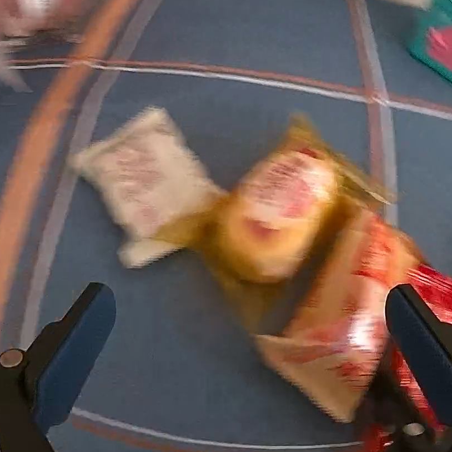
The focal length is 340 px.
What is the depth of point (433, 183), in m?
0.207
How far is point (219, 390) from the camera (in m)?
0.149
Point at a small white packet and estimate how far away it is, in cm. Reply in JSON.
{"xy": [149, 179], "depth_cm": 17.4}
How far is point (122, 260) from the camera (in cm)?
17.2
